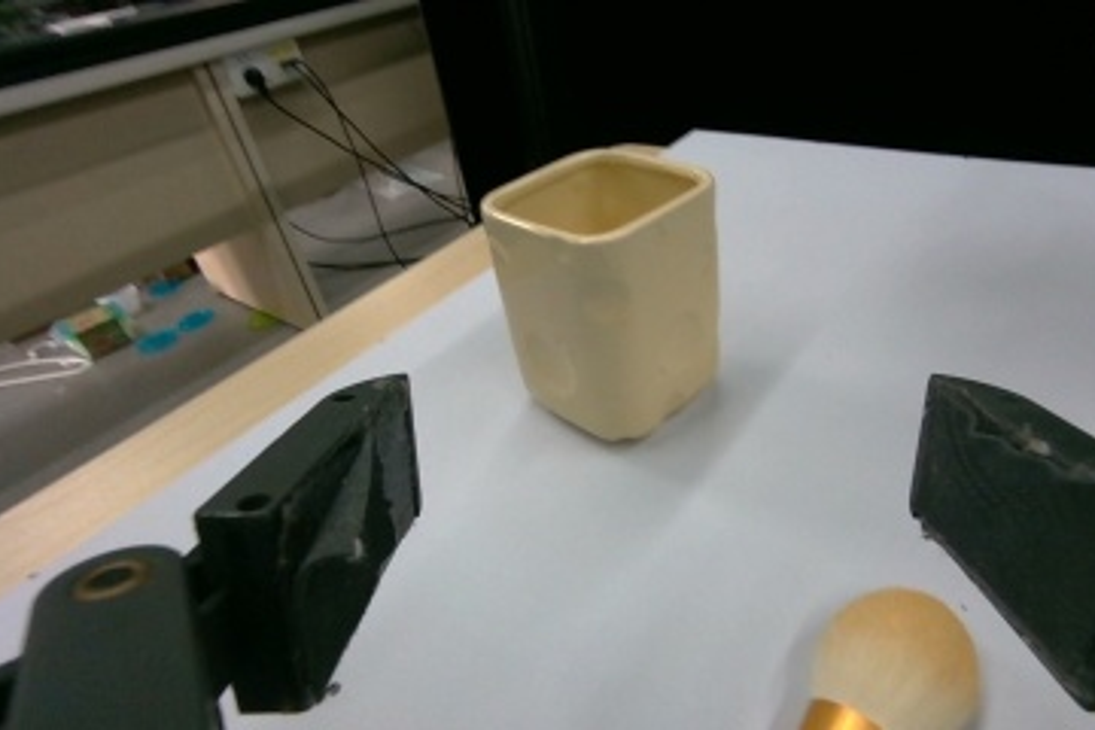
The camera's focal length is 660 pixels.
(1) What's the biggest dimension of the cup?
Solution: around 13.8 cm
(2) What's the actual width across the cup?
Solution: around 9.8 cm
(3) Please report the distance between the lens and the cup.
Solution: around 28.3 cm
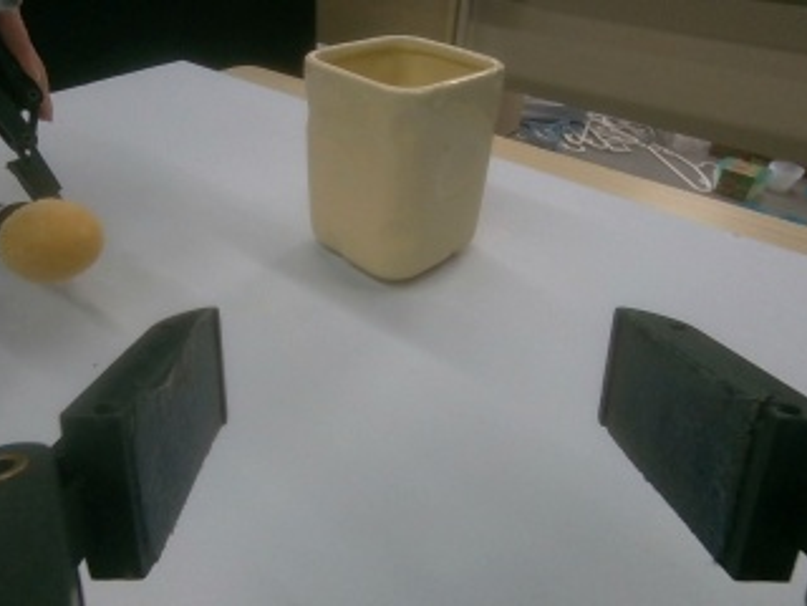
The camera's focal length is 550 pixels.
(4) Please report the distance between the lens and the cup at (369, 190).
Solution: around 27.7 cm
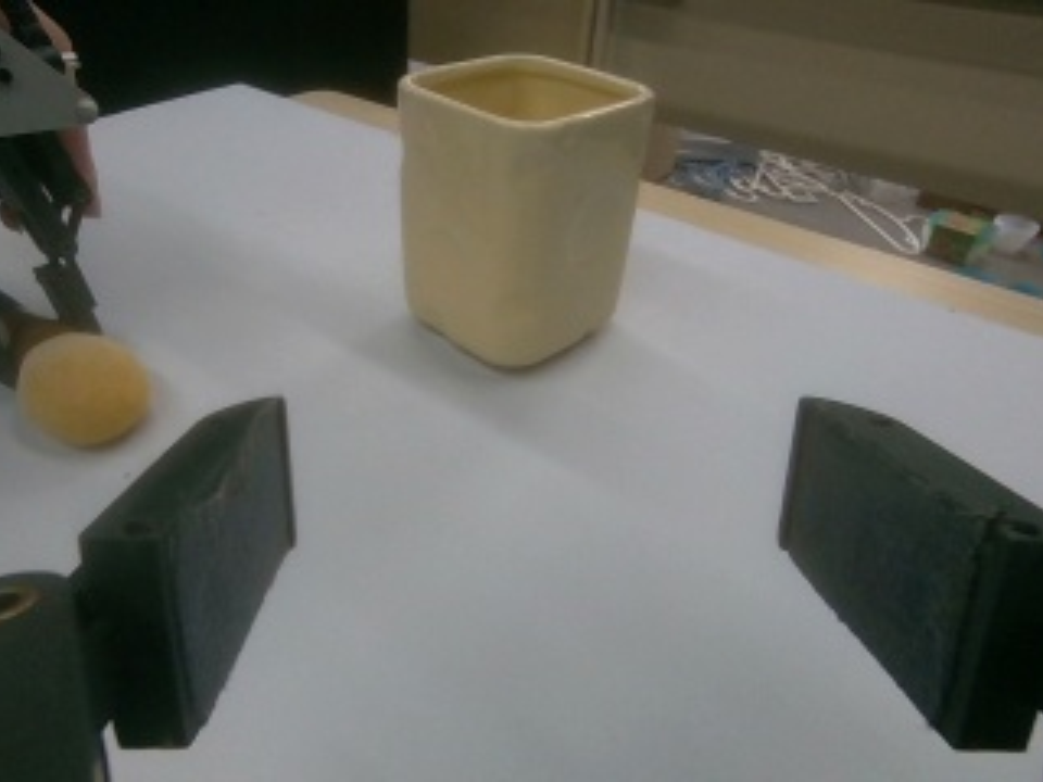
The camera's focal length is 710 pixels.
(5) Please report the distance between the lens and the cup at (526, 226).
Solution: around 26.5 cm
